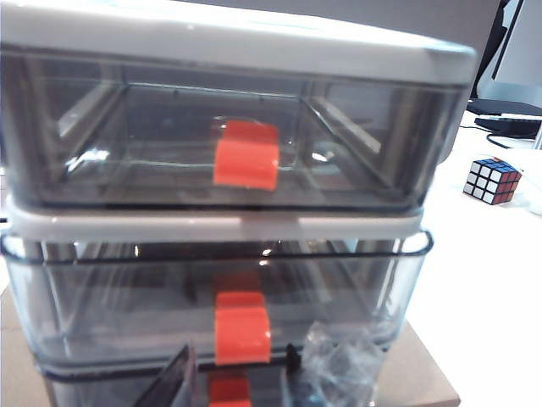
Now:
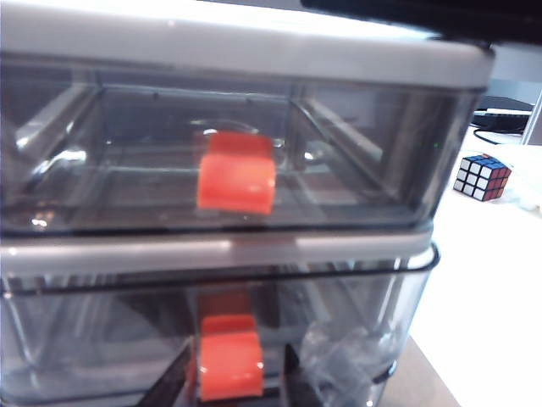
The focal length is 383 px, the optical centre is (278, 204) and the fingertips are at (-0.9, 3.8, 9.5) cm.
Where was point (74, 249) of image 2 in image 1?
[106, 219]
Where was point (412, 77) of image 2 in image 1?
[406, 74]
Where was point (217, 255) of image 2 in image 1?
[228, 229]
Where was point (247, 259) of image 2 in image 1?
[255, 234]
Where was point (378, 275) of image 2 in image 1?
[375, 258]
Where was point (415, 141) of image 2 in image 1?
[407, 134]
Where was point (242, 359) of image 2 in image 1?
[251, 329]
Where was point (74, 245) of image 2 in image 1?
[106, 216]
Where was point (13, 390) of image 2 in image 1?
[48, 351]
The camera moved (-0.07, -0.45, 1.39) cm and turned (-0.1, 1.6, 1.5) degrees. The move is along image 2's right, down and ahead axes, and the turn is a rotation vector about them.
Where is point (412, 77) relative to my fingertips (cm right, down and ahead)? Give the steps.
In image 1: (406, 74)
Lens distortion: small
With the camera's turn undone = (406, 74) rotated by (0.1, -1.6, -1.5) degrees = (391, 71)
Disparity in x = 391 - 412 = -21 px
Pixels from centre = 391 - 278 = 113 px
Depth = (focal length * move right - pixels from centre * move ahead) / disparity = (383 * (-0.07) - 113 * 1.39) / (-21) = (-26.81 - 157.07) / (-21) = -183.88 / (-21) = 8.8 cm
Right of the camera = (x - centre x) * depth / focal length = (412 - 278) * 8.8 / 383 = 3.1 cm
Down from the camera = (y - centre y) * depth / focal length = (77 - 204) * 8.8 / 383 = -2.9 cm
Offset = (right, down, depth) - fingertips = (3.1, -2.9, 8.8) - (-0.9, 3.8, 9.5) = (4.0, -6.7, -0.7) cm
Between the fingers? no
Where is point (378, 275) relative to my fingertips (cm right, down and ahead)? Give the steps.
In image 1: (375, 258)
Lens distortion: small
With the camera's turn undone = (375, 258) rotated by (0.1, -1.6, -1.5) degrees = (365, 255)
Disparity in y = 255 - 275 = -20 px
Pixels from centre = 255 - 204 = 51 px
Depth = (focal length * move down - pixels from centre * move ahead) / disparity = (383 * (-0.45) - 51 * 1.39) / (-20) = (-172.35 - 70.89) / (-20) = -243.24 / (-20) = 12.2 cm
Right of the camera = (x - centre x) * depth / focal length = (378 - 278) * 12.2 / 383 = 3.2 cm
Down from the camera = (y - centre y) * depth / focal length = (275 - 204) * 12.2 / 383 = 2.3 cm
Offset = (right, down, depth) - fingertips = (3.2, 2.3, 12.2) - (-0.9, 3.8, 9.5) = (4.1, -1.5, 2.7) cm
Between the fingers? no
